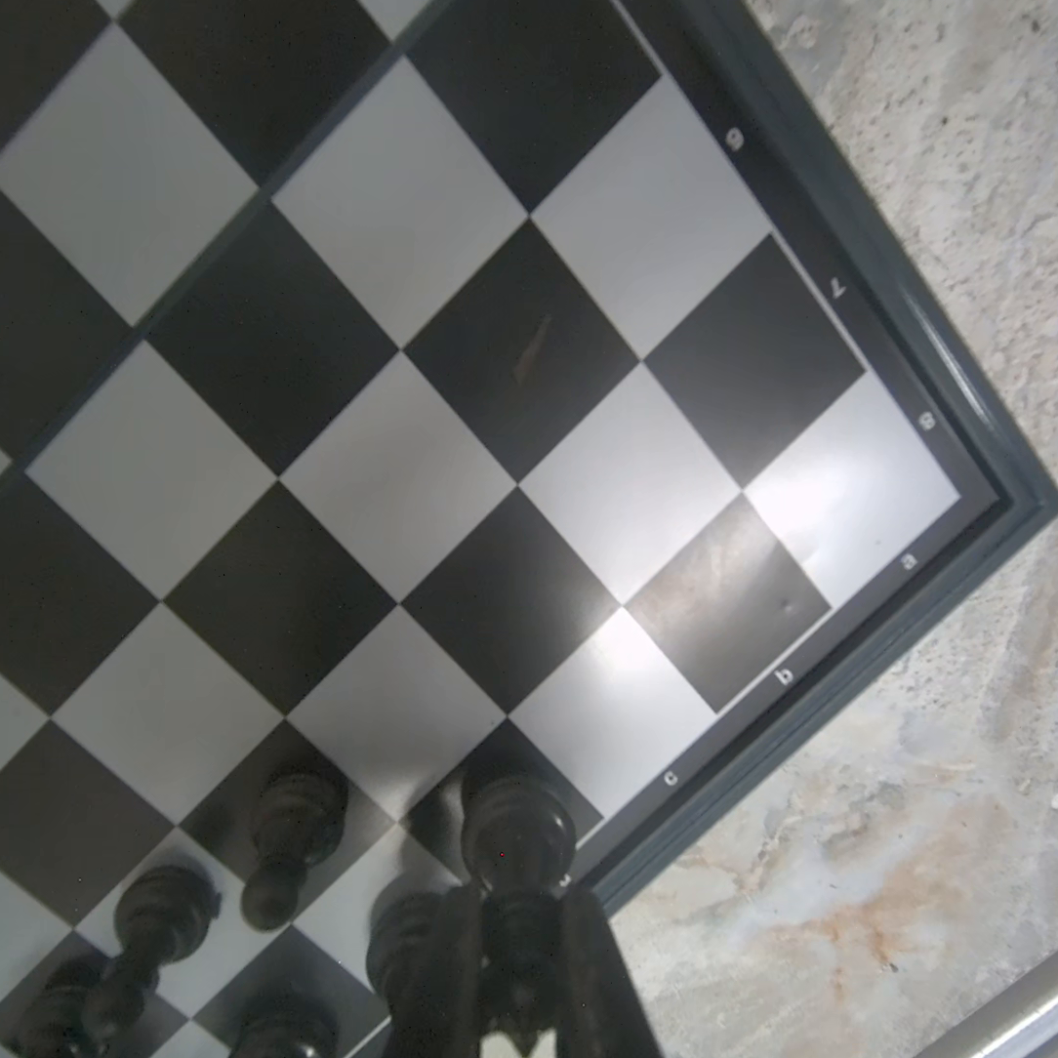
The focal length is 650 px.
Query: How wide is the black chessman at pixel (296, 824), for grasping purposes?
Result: 1.2 centimeters.
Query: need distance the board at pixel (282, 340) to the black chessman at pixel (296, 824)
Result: 7.4 centimeters.
